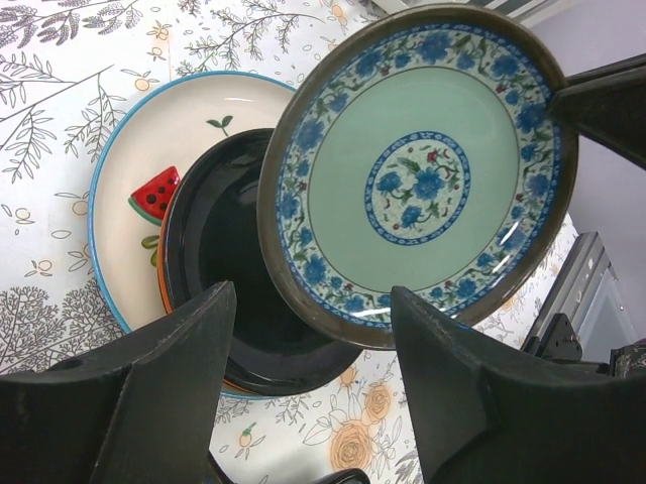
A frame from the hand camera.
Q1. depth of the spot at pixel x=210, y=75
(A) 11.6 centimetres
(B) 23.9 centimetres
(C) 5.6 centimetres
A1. B

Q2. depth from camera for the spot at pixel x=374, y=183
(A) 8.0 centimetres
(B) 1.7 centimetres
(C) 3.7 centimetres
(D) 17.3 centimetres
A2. D

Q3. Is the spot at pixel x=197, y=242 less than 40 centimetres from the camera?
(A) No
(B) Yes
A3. B

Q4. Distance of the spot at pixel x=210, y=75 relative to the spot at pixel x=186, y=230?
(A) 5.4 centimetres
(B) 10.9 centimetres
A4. B

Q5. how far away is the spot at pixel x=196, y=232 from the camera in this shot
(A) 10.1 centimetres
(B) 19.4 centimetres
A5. B

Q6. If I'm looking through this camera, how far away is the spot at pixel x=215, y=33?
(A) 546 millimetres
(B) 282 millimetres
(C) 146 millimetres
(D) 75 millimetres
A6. B

